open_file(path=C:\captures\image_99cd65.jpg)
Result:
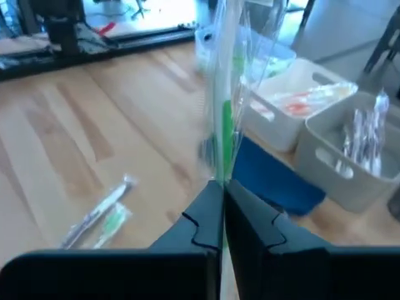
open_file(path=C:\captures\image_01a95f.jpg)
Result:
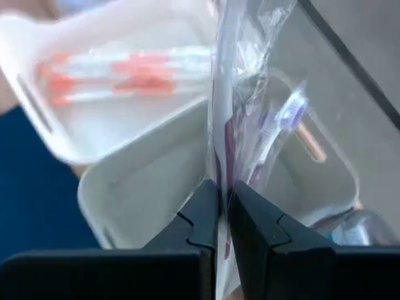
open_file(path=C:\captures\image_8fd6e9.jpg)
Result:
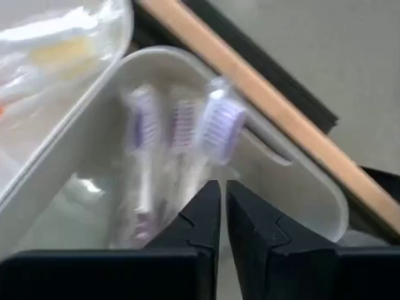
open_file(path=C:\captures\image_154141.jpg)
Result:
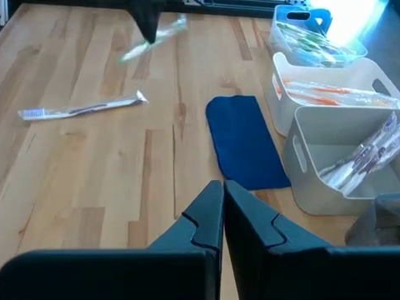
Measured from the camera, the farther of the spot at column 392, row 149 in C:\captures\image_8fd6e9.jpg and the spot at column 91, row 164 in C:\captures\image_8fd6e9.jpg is the spot at column 392, row 149 in C:\captures\image_8fd6e9.jpg.
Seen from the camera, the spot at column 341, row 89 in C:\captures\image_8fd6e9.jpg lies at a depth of 33 inches.
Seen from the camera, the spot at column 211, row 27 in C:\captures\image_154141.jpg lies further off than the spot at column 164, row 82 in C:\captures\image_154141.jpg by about 6 inches.
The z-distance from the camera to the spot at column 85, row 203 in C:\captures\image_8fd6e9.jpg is 7 inches.
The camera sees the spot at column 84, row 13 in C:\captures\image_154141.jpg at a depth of 26 inches.
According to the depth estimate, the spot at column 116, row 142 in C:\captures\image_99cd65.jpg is 17 inches from the camera.
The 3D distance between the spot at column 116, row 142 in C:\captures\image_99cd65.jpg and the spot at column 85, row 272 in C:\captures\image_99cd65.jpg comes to 16 inches.
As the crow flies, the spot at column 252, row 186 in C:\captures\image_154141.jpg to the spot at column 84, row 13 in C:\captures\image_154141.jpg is 23 inches.
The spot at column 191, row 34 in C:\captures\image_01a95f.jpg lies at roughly 12 inches from the camera.
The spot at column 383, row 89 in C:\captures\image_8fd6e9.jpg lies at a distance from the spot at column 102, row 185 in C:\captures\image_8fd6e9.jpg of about 38 inches.
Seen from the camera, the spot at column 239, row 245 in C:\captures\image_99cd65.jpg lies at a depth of 3 inches.
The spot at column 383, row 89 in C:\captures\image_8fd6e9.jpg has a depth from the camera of 34 inches.
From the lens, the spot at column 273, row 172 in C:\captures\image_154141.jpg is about 16 inches away.
